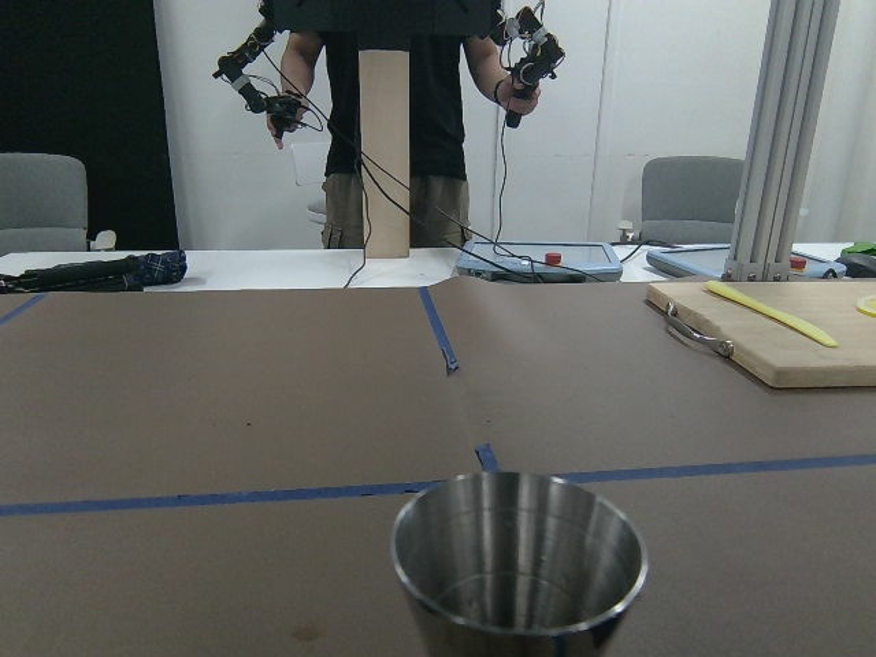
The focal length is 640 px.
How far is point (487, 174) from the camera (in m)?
2.587
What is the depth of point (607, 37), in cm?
247.4
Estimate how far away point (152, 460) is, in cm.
36.8
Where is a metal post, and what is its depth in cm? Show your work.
Pixel: (786, 137)
Edge pixels: (749, 134), (813, 146)
Apparent span = sqrt((813 - 749)^2 + (146 - 134)^2) = 65 px
True span: about 7.1 cm
Depth = focal length * true span / apparent span = 640 * 7.1 / 65 = 69.9 cm
